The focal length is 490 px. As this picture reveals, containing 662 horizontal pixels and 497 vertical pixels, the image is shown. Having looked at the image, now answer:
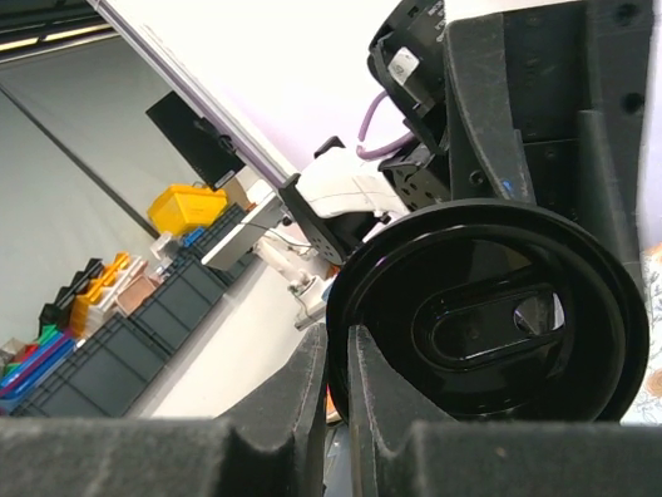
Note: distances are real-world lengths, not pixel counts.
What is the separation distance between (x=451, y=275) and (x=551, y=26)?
112 millimetres

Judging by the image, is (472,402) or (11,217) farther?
(11,217)

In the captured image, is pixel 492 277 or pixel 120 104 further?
pixel 120 104

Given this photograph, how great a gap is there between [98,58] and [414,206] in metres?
3.975

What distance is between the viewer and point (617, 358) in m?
0.139

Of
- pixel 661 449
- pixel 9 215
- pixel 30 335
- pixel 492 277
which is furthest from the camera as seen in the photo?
pixel 9 215

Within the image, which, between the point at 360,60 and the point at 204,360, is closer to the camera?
the point at 360,60

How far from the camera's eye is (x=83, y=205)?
3.087 meters

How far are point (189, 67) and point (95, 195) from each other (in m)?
2.683

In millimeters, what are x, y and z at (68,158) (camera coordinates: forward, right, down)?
(3169, -1661, -565)

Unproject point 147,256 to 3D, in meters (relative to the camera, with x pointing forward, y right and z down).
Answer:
(3.185, -1.176, 0.055)

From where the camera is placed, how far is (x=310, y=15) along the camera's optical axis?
0.712 metres

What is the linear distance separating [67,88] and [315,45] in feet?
10.767

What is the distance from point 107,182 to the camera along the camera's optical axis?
3.246 meters

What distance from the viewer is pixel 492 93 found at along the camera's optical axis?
184 mm

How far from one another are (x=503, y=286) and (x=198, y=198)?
3531 millimetres

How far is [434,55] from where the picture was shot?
271mm

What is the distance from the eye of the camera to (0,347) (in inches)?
96.90

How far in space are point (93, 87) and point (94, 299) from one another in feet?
5.577

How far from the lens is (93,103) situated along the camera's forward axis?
347.0 cm

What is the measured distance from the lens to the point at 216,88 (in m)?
0.812

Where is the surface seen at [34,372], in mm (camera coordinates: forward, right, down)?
(2373, -1434, 598)

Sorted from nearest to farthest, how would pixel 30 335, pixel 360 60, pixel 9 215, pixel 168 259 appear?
pixel 360 60 < pixel 30 335 < pixel 9 215 < pixel 168 259
